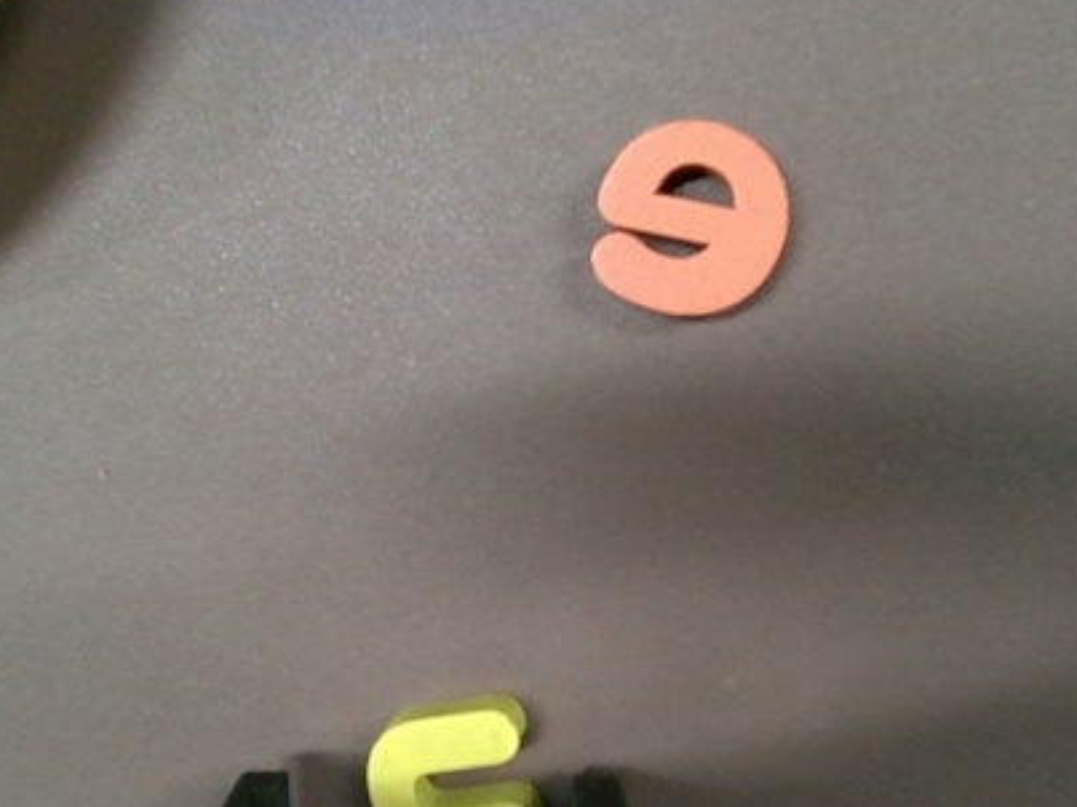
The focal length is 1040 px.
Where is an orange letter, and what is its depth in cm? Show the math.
Pixel: (744, 233)
Edge pixels: (680, 316), (704, 120)
Apparent size = sqrt((704 - 680)^2 + (316 - 120)^2) = 197 px
True size ≈ 2.6 cm
Depth = focal length * true size / apparent size = 1040 * 2.6 / 197 = 13.7 cm
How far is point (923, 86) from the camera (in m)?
0.139
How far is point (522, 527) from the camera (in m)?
0.155
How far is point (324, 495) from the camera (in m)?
0.158
